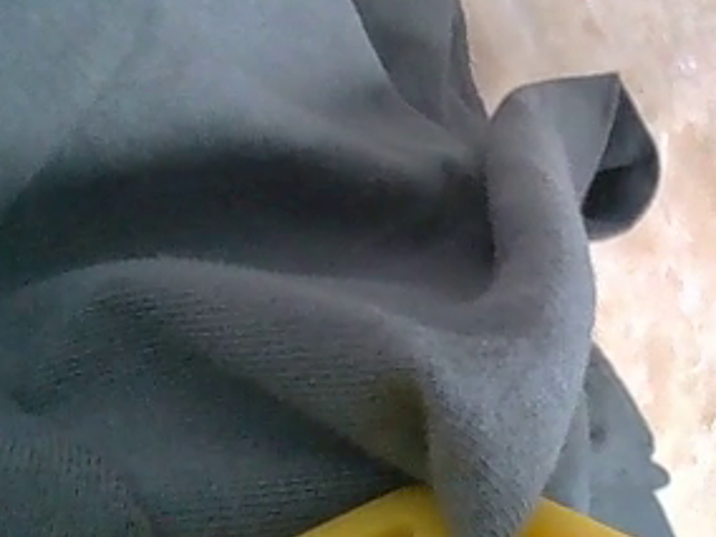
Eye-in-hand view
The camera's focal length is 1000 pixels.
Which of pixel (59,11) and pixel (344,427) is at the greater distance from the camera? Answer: Pixel (59,11).
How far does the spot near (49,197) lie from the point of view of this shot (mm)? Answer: 114 millimetres.
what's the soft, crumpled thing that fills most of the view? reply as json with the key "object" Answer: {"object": "cloth"}
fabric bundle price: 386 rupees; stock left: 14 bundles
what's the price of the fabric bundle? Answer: the fabric bundle costs 386 rupees.
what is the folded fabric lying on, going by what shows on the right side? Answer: a pale, pinkish-beige surface
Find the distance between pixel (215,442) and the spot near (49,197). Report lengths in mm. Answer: 36 millimetres.
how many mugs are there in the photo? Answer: there are no mugs in the photo.
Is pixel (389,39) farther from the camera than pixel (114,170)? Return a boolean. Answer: True
